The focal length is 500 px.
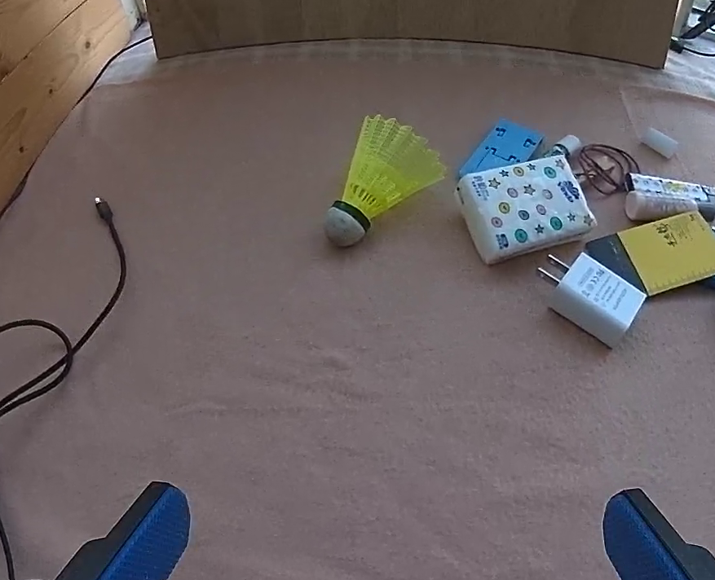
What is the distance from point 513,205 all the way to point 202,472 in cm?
23.0

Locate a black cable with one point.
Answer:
(116, 296)

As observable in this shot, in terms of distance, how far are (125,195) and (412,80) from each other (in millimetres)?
262

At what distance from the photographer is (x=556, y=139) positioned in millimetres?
364

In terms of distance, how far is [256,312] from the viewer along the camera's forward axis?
295 millimetres

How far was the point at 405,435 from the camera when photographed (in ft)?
0.804

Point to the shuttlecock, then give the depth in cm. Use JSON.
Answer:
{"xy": [382, 179], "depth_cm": 30.3}

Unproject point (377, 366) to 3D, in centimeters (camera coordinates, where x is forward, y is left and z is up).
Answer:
(26.8, -1.0, -4.1)

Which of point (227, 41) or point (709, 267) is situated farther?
point (227, 41)

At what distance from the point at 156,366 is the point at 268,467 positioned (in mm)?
95

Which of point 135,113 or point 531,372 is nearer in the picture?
point 531,372

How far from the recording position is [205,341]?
0.942ft

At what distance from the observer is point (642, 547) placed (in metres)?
0.076

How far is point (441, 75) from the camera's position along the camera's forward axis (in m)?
0.423

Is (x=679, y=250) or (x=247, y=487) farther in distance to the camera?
(x=679, y=250)

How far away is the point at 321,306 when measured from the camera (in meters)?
0.293

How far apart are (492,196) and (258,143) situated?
19.7 centimetres

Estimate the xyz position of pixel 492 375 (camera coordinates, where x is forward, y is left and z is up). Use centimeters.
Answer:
(25.8, -7.2, -4.5)

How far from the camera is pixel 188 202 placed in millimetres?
355
